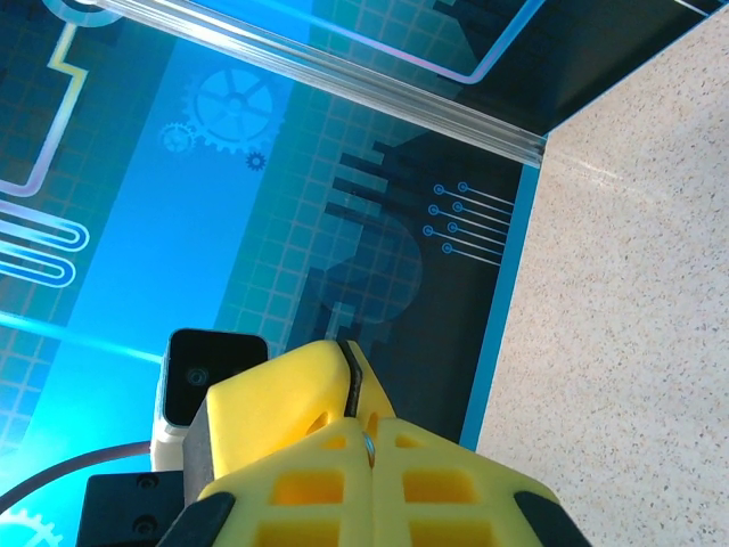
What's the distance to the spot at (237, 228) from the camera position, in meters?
0.685
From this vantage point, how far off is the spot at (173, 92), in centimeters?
68.9
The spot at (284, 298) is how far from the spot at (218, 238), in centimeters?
13.5
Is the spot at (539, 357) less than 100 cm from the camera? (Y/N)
Y
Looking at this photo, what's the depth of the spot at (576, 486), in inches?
16.5
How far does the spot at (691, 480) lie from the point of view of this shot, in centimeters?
31.6
